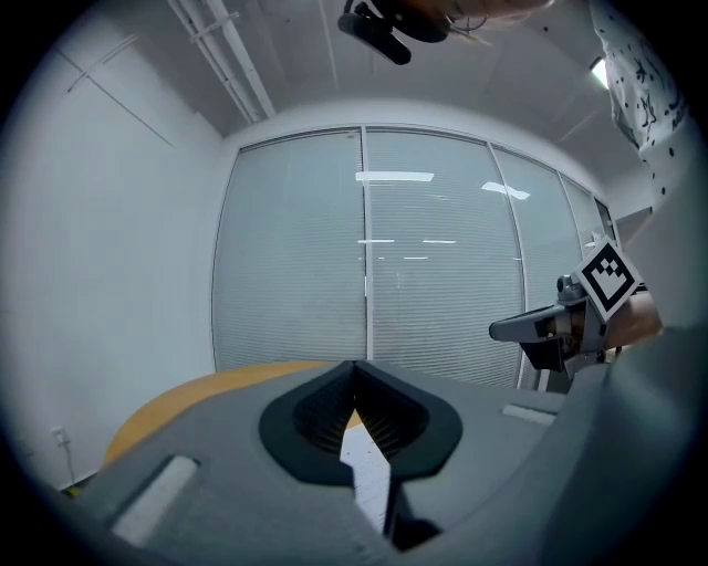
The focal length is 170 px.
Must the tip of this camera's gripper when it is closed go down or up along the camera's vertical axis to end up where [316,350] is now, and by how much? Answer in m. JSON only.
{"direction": "down", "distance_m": 0.353}

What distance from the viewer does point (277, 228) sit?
3.308 ft

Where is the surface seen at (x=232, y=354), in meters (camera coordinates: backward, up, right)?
(-0.932, -0.497, -0.817)

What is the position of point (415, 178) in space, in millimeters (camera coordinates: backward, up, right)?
(-996, 705, 424)

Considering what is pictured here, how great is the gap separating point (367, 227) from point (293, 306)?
648 mm

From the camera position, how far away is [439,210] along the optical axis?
37.89 inches

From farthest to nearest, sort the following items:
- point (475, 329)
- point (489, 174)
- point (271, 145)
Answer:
point (271, 145) > point (489, 174) > point (475, 329)

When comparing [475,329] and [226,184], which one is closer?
[475,329]

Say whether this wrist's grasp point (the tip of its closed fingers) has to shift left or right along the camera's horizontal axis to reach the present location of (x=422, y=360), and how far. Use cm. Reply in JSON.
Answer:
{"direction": "right", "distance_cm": 39.0}

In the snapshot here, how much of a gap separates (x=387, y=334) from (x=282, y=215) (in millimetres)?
1003

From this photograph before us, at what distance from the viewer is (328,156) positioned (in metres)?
1.06

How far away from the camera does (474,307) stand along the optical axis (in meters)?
0.89

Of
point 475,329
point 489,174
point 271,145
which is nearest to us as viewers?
point 475,329

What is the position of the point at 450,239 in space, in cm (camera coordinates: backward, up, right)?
(-93.9, 26.2, 60.8)

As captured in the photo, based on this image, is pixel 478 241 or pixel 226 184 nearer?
pixel 478 241

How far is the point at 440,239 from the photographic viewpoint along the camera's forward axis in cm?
94.2

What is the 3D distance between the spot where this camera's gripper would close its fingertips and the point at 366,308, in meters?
0.82

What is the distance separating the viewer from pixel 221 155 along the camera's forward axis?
1.11 meters

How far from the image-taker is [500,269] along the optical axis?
2.948 ft

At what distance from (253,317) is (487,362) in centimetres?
152.3

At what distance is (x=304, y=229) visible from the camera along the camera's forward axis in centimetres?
99.7

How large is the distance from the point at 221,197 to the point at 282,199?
0.58 metres

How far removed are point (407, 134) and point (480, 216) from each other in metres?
0.86

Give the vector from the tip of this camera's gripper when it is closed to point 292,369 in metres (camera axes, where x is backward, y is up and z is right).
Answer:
(-0.626, -0.383, -0.307)

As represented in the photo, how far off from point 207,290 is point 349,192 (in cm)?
120.4

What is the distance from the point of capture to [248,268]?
0.99 metres
